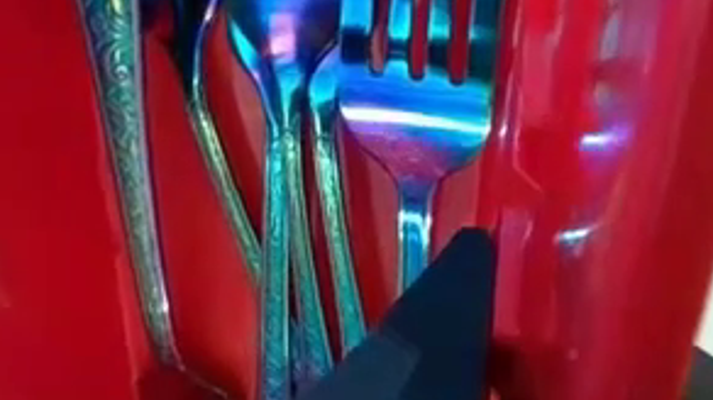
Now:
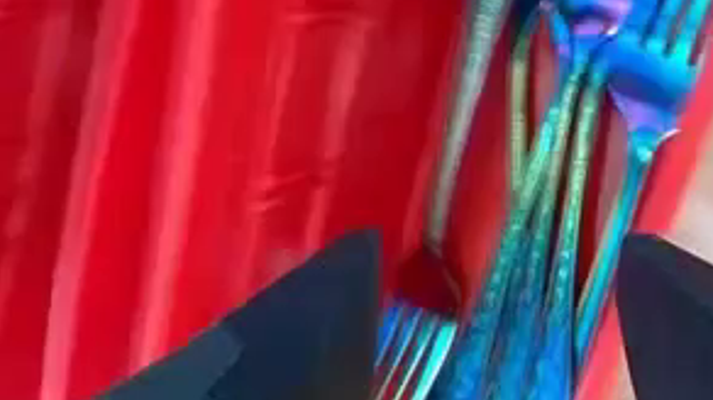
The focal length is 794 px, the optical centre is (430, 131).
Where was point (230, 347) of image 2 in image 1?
on the gripper
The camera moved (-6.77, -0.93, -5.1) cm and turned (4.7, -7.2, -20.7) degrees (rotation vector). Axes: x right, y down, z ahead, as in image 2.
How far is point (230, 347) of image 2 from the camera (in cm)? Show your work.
Match in image 1: it moves with the camera, so can't triangulate
Estimated depth ≈ 7.0 cm
